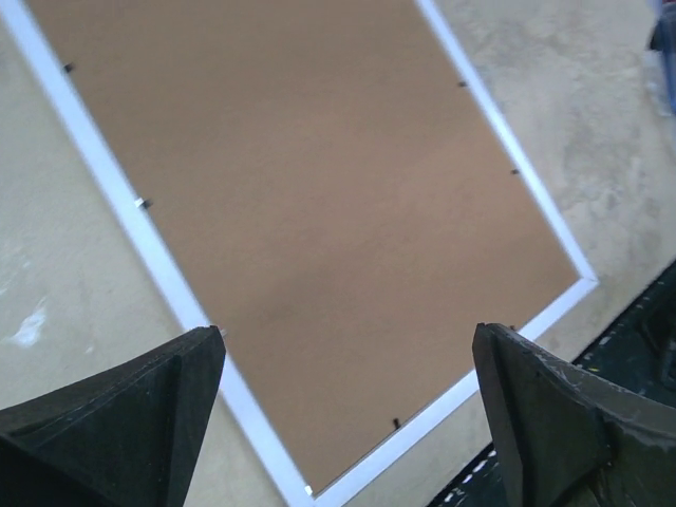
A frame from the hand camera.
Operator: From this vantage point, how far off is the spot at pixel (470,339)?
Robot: About 14.3in.
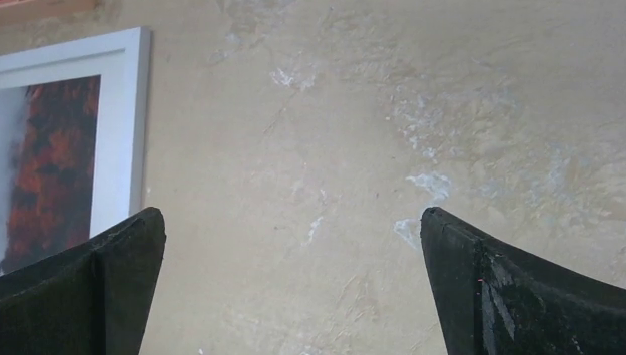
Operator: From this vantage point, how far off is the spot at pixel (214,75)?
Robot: About 16.3in.
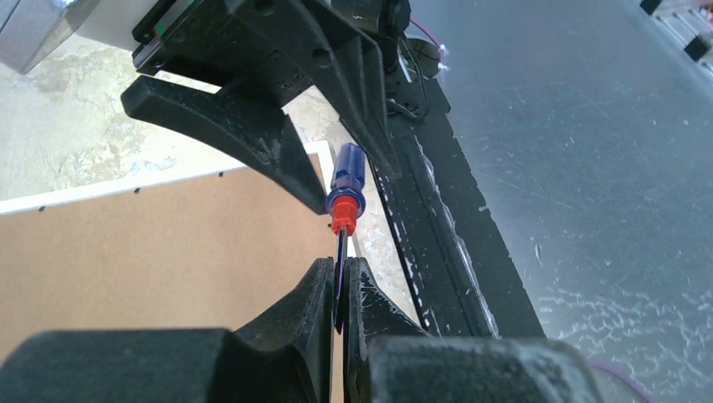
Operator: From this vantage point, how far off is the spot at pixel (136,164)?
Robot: About 17.6in.
